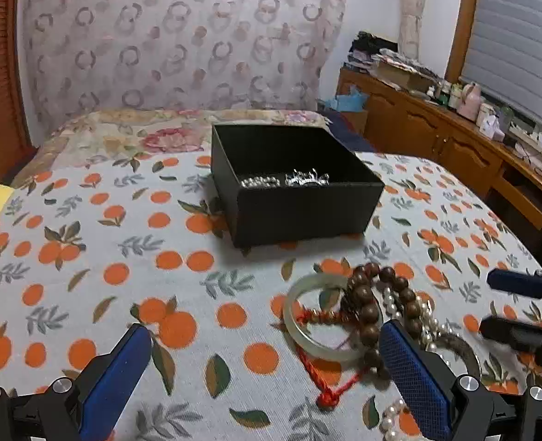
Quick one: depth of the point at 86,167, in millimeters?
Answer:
297 millimeters.
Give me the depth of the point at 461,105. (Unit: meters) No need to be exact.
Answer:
1.38 meters.
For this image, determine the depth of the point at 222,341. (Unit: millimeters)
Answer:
160 millimeters.
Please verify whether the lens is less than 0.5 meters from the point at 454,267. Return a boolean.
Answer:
True
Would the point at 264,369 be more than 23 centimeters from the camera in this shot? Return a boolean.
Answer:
False
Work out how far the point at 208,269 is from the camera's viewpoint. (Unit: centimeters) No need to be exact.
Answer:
20 centimeters.
